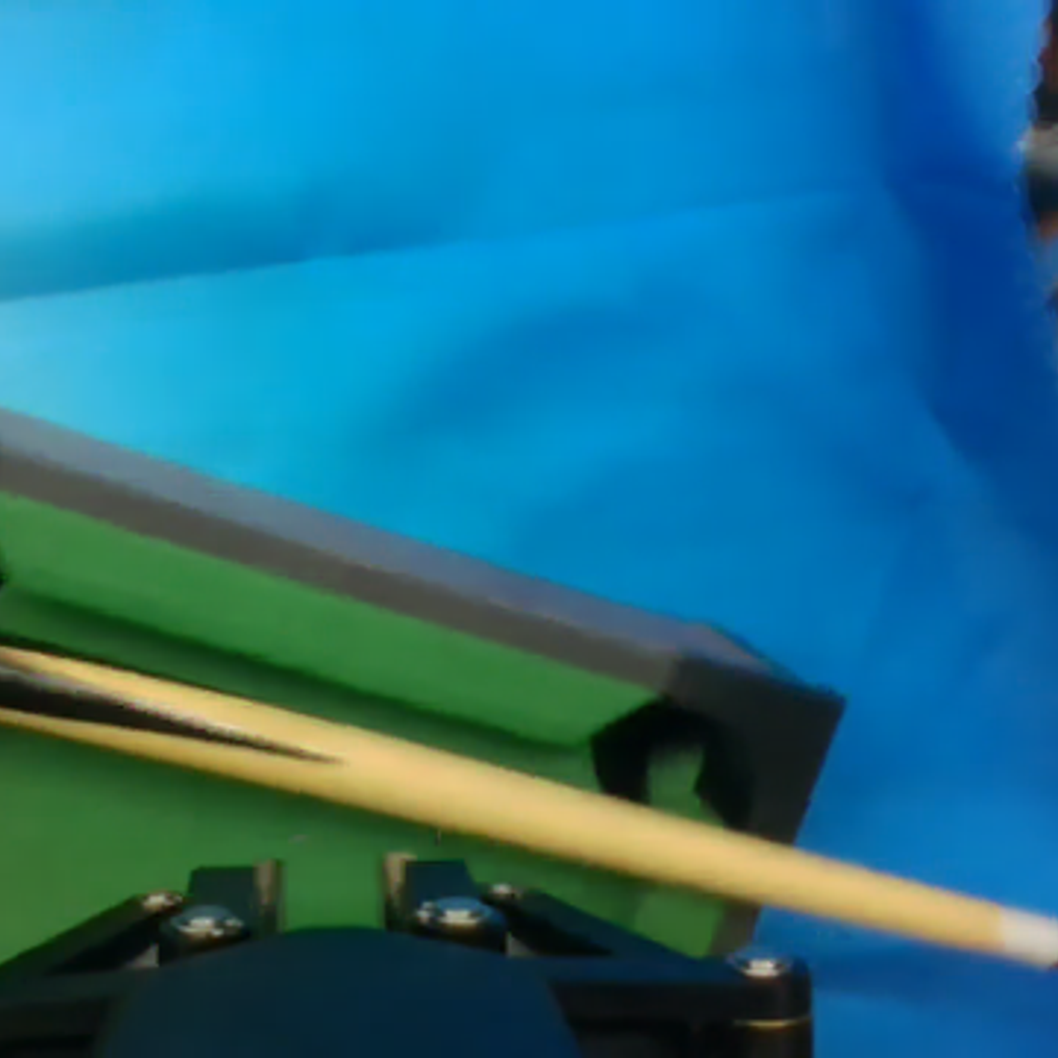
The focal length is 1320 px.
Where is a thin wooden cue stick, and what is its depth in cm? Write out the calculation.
Position in the image: (377, 774)
Opposite edges: (508, 844), (525, 772)
Span in pixels = sqrt((525 - 508)^2 + (844 - 772)^2) = 74 px
Actual span: about 1.6 cm
Distance = focal length * actual span / span in pixels = 1320 * 1.6 / 74 = 28.5 cm
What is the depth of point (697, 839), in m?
0.291
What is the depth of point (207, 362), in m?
0.347
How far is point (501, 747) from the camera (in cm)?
30.8
